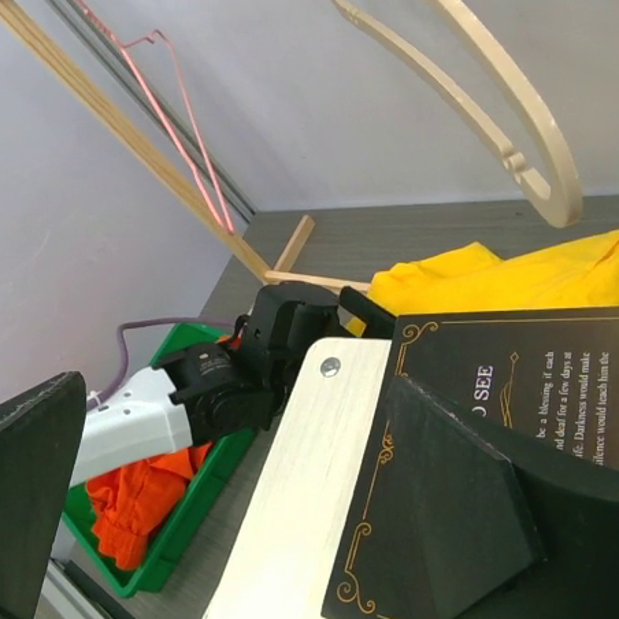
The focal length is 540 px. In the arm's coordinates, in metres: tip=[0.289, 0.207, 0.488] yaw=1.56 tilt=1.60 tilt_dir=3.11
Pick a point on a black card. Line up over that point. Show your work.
Black card: at (447, 356)
Going straight down, the gripper lands at: (394, 518)
Error right in the picture: about 0.038 m
Error up in the picture: about 0.066 m
Picture right, in the arm's axes = (cos(yaw), sin(yaw)) = (cos(1.56), sin(1.56)) = (0.011, 1.000)
Picture up, in the arm's axes = (-sin(yaw), cos(yaw)) = (-1.000, 0.011)
Move = error right * picture right + error up * picture up = 0.038 * (0.011, 1.000) + 0.066 * (-1.000, 0.011) = (-0.066, 0.039) m
New position = tip + move = (0.289, 0.207) + (-0.066, 0.039) = (0.223, 0.246) m
Distance to move = sqrt((-0.066)^2 + 0.039^2) = 0.077 m
Lined up before moving (within 0.02 m)? 0.077 >= 0.02, so no
